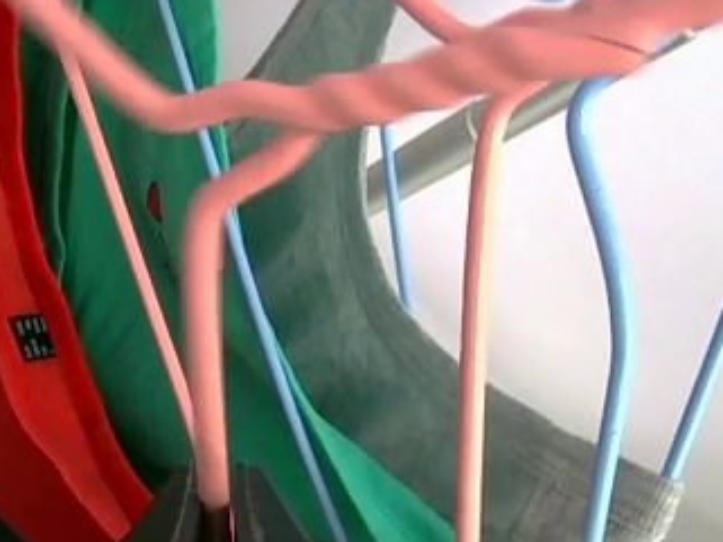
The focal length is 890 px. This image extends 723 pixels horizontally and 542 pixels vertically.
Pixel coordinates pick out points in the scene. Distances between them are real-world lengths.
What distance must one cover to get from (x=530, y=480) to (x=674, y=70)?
0.359m

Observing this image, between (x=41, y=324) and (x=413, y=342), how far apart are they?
0.386 feet

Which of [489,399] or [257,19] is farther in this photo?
[257,19]

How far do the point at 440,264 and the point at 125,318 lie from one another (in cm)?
40.6

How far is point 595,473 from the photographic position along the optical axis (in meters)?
0.208

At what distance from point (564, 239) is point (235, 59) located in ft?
0.835

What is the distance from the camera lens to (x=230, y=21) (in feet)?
1.933

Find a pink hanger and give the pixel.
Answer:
(404, 75)

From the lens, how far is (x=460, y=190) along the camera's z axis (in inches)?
24.73

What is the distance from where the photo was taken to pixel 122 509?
0.260 m

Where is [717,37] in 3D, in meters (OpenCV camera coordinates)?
(0.181, -0.118, 0.504)

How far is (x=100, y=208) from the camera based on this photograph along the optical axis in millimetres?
307

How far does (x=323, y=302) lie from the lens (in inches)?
12.20

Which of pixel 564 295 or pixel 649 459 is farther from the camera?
pixel 649 459

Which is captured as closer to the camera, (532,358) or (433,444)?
(433,444)

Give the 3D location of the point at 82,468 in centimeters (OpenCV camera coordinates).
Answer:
(-8.6, 6.1, 25.9)

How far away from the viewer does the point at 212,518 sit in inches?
4.92

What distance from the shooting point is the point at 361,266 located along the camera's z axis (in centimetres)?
30.4
